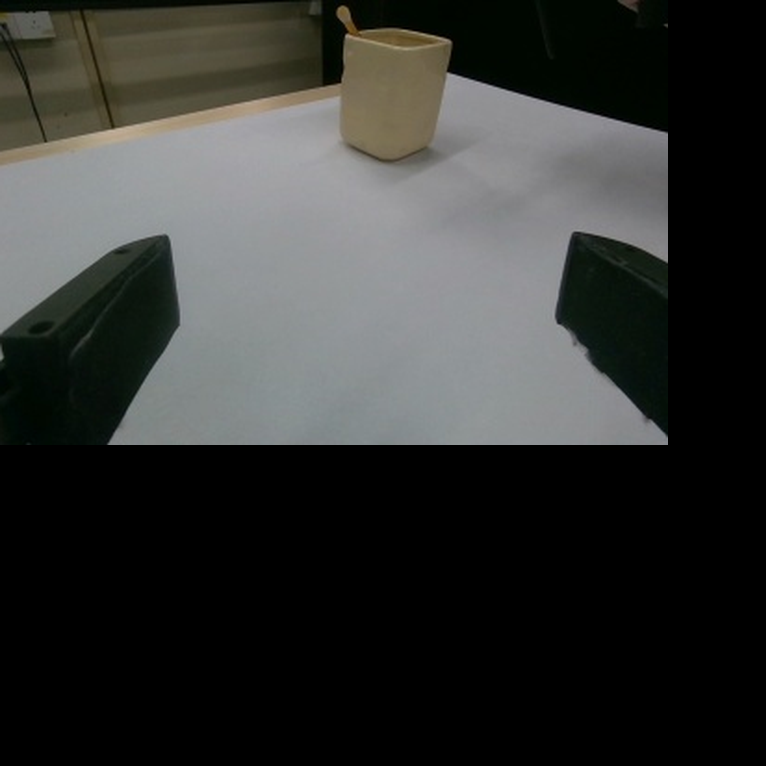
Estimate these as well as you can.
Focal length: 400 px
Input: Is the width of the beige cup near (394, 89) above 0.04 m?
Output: Yes.
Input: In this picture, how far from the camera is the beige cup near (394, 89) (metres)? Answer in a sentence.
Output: It's 0.362 m away.
